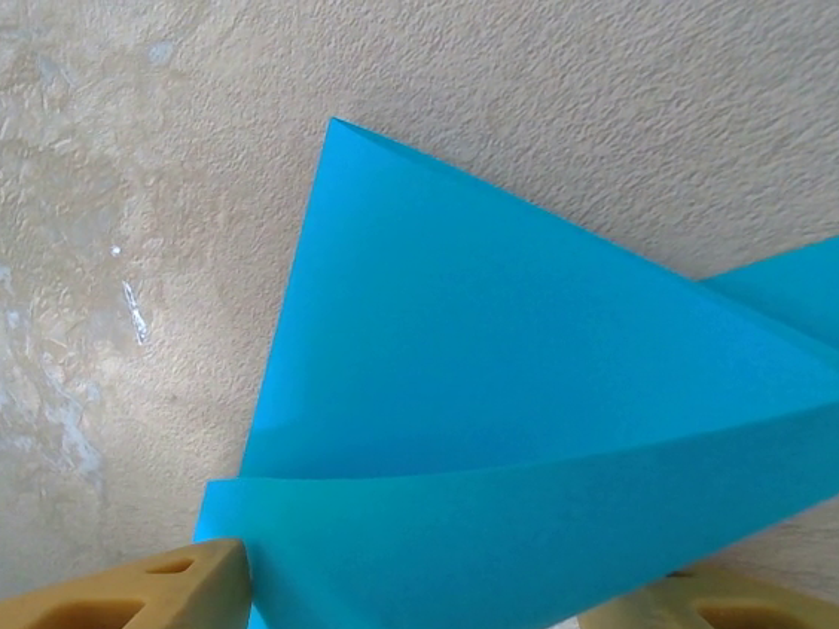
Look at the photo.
Is the target, the blue paper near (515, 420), left or right of where the fingers are? -> Right
What's the depth to the blue paper? Roughly is fine. -> 8 centimeters
